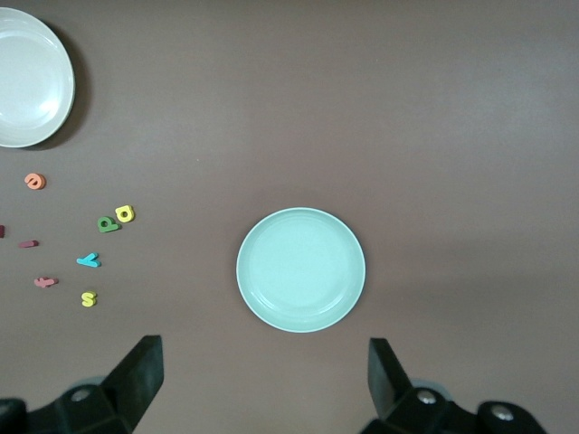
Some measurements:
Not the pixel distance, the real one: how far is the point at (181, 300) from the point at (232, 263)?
About 10.8 cm.

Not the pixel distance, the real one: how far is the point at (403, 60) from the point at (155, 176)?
About 41.7 cm.

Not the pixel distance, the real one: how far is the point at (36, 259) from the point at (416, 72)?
About 67.6 cm.

